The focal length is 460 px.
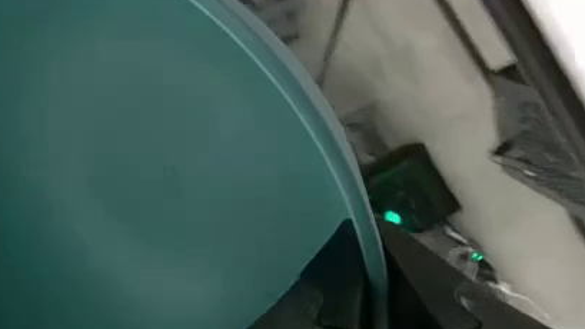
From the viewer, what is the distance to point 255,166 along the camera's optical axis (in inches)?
4.58

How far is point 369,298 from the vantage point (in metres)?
0.08

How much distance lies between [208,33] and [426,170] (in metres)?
2.21

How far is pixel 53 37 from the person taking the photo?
4.50 inches

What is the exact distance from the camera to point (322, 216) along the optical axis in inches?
4.38

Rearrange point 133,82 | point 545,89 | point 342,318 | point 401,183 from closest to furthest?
1. point 342,318
2. point 133,82
3. point 545,89
4. point 401,183

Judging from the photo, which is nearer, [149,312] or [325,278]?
[325,278]

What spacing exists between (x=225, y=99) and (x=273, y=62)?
0.129ft

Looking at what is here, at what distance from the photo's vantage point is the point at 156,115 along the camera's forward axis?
12.1cm

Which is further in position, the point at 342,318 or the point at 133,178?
the point at 133,178

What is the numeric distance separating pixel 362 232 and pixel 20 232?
0.11m

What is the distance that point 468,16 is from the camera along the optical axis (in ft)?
5.26

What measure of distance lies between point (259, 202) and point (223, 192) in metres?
0.01

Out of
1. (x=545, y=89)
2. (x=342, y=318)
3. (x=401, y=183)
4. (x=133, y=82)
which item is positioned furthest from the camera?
(x=401, y=183)

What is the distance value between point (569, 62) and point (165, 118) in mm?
297

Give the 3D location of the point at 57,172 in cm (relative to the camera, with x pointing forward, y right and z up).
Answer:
(13.4, -6.5, -0.2)

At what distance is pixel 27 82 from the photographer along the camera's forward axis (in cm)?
12.2

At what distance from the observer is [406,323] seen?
0.244ft

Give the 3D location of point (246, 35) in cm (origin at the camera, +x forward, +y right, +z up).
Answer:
(7.4, -0.7, 2.0)

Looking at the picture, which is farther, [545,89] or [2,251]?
[545,89]

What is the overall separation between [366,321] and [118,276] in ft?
0.30

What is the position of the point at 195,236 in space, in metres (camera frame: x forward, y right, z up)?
(0.132, -0.027, -0.020)

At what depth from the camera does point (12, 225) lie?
5.49 inches
